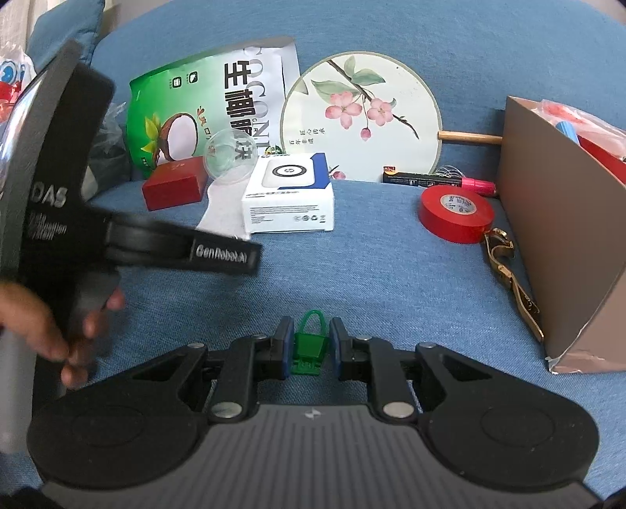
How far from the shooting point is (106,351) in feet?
0.483

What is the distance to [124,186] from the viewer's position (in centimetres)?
40.3

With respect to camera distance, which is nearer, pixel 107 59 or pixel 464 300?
pixel 464 300

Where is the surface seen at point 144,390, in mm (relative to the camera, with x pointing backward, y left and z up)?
(-56, 41, -32)

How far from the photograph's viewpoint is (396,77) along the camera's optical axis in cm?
28.5

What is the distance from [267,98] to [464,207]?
10.68 inches

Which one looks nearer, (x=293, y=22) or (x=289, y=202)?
(x=289, y=202)

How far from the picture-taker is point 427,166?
0.322 metres

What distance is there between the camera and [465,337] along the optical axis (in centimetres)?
15.6

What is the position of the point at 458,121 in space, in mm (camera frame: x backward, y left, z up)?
(-288, -170, 158)

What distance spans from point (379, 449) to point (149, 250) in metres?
0.112

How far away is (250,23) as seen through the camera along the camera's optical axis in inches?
12.05

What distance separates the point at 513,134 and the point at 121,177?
22.39 inches

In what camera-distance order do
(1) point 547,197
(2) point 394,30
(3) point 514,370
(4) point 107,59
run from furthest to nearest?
(4) point 107,59 > (2) point 394,30 > (1) point 547,197 > (3) point 514,370

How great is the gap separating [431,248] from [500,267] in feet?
0.197

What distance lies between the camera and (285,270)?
8.34 inches

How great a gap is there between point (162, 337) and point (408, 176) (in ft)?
0.982

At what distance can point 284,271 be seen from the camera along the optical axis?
210 millimetres

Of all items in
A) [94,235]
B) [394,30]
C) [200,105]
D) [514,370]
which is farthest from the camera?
[200,105]

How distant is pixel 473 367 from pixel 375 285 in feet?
0.409

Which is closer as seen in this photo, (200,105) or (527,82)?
(527,82)

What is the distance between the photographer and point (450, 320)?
16.8cm

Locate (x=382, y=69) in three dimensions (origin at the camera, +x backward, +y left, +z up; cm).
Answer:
(-28.5, -7.9, 21.9)
